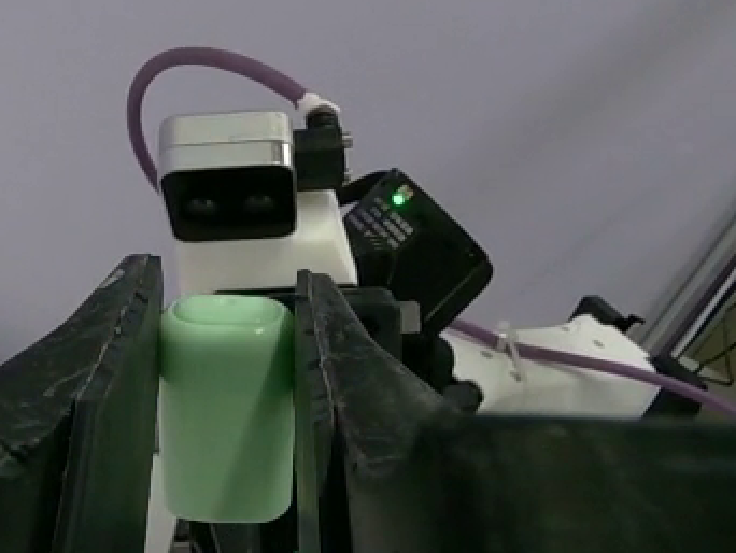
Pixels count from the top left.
1. Distance from the surface at (x=224, y=498) to the surface at (x=48, y=457)? Reply in plain English.
The straight-line distance between the surface at (x=48, y=457) and the surface at (x=224, y=498) is 0.08 metres.
2. Depth reading at the surface at (x=48, y=457)? Reply in plain English.
The distance between the lens and the surface at (x=48, y=457) is 0.07 metres.
3. Of the two, the surface at (x=224, y=498) and the surface at (x=119, y=209), which one is farther back? Reply in plain English.
Between the surface at (x=224, y=498) and the surface at (x=119, y=209), the greater distance from the camera belongs to the surface at (x=119, y=209).
4. The surface at (x=642, y=147) from the surface at (x=625, y=110), distance? Reply in plain English.
The distance separating the surface at (x=642, y=147) and the surface at (x=625, y=110) is roughly 0.03 metres.
5. Give the depth of the surface at (x=734, y=276) relative to the camera. Reply in plain English.
In camera coordinates, the surface at (x=734, y=276) has a depth of 0.73 metres.
6. What depth would a depth sensor at the camera report for the surface at (x=44, y=521)? Reply in plain English.
The surface at (x=44, y=521) has a depth from the camera of 0.07 metres.
7. Depth estimate for the surface at (x=625, y=110), please. Reply in plain English.
The z-distance from the camera to the surface at (x=625, y=110) is 0.69 metres.
